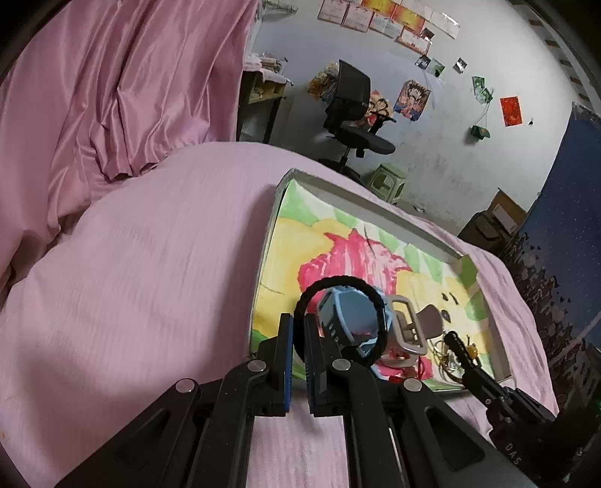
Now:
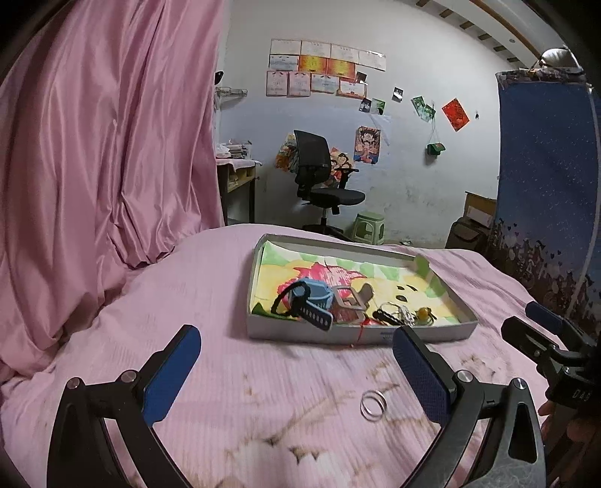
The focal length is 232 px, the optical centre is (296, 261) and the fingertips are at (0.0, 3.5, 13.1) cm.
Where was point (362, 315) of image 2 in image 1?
[415, 357]
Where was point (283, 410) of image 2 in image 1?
out of view
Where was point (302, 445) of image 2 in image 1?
out of view
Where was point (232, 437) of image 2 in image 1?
out of view
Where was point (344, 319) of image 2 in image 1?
[391, 356]
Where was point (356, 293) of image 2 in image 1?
[415, 316]
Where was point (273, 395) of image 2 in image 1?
out of view
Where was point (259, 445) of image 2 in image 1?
out of view
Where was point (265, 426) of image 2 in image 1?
out of view
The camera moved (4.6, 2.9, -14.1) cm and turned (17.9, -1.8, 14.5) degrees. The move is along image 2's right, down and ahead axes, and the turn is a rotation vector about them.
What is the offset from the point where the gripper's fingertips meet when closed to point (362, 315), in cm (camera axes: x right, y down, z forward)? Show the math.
In image 1: (415, 357)
Lens distortion: too large to triangulate
Estimated depth ≈ 26.9 cm
Right of the camera ≈ 7.9 cm
Down from the camera ≈ 6.6 cm
Offset = (right, down, depth) - fingertips = (7.9, 6.6, 26.9) - (0.0, 3.5, 13.1) = (7.9, 3.1, 13.8) cm
Between the fingers? no
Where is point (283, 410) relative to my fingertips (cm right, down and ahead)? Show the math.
In image 1: out of view, so can't triangulate
Estimated depth ≈ 15.5 cm
Right of the camera ≈ -1.1 cm
Down from the camera ≈ 11.7 cm
Offset = (right, down, depth) - fingertips = (-1.1, 11.7, 15.5) - (0.0, 3.5, 13.1) = (-1.1, 8.2, 2.4) cm
Between the fingers? no
